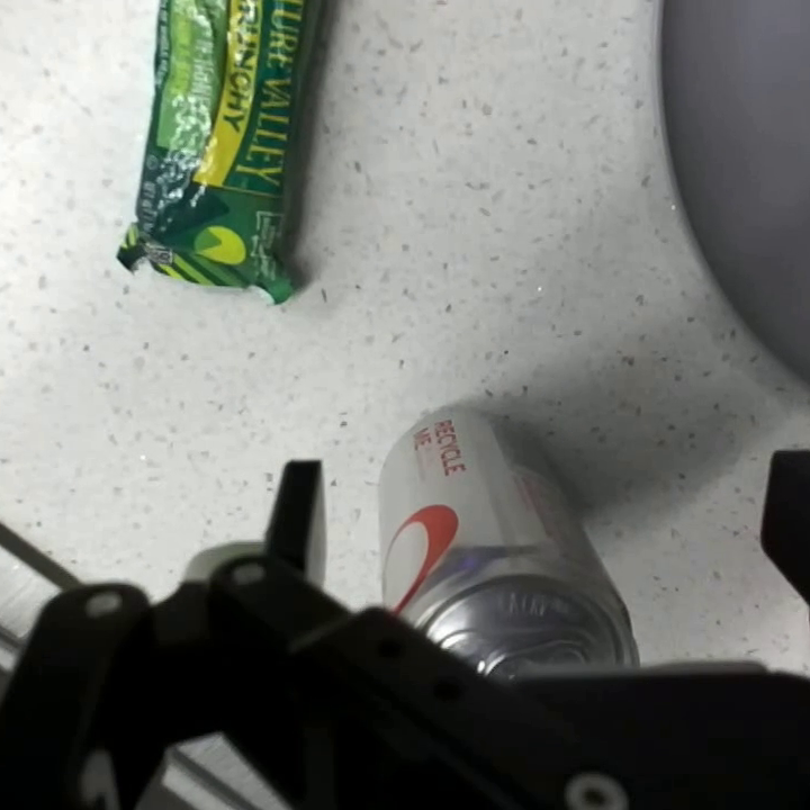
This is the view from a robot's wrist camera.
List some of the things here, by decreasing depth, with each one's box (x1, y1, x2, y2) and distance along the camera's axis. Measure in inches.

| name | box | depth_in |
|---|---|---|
| green granola bar | [118, 0, 323, 303] | 8.8 |
| silver soda can | [379, 408, 638, 680] | 7.1 |

